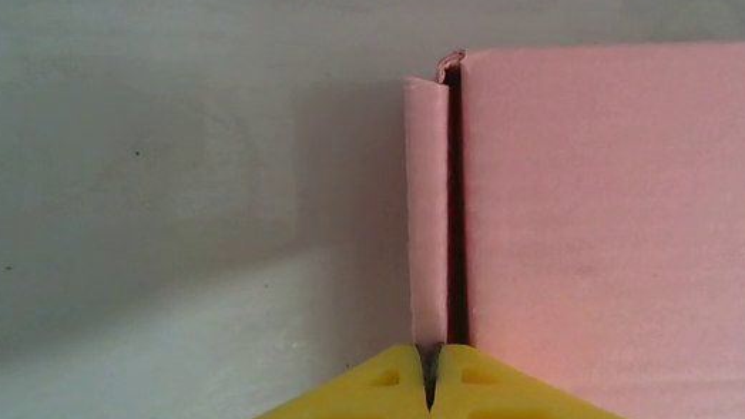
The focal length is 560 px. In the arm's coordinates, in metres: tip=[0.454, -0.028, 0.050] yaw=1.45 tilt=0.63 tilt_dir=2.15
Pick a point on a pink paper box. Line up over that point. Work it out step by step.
Pink paper box: at (645, 220)
Where the gripper would land: (361, 324)
Offset right in the picture ≈ 0.031 m
Offset up in the picture ≈ 0.026 m
Picture right, in the arm's axes = (cos(yaw), sin(yaw)) = (cos(1.45), sin(1.45)) = (0.121, 0.993)
Picture up, in the arm's axes = (-sin(yaw), cos(yaw)) = (-0.993, 0.121)
Move = offset right × picture right + offset up × picture up = 0.031 × (0.121, 0.993) + 0.026 × (-0.993, 0.121) = (-0.022, 0.034) m
New position = tip + move = (0.454, -0.028) + (-0.022, 0.034) = (0.432, 0.006) m
Length of the move = √((-0.022)² + 0.034²) = 0.040 m
Already lined up (within 0.02 m)? 0.040 ≥ 0.02, so no
